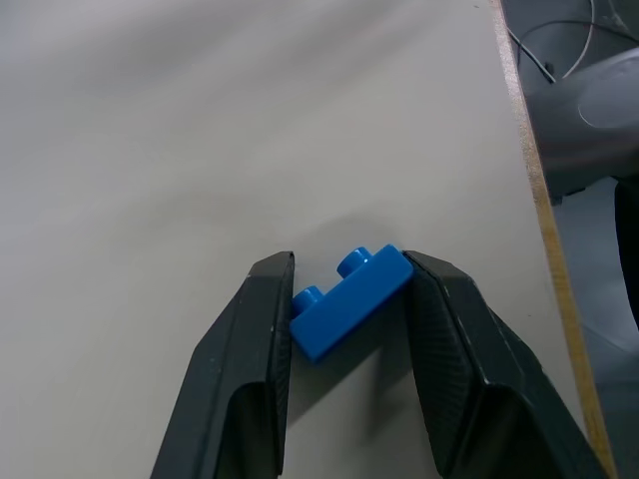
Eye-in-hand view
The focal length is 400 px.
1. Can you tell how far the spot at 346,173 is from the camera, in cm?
12.1 cm
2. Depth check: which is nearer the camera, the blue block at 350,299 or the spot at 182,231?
the blue block at 350,299
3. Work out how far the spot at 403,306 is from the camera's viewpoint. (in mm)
96 mm
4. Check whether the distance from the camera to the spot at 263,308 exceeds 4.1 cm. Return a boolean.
true
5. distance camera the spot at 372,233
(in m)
0.106 m
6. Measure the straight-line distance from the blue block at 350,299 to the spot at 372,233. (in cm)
2.1 cm
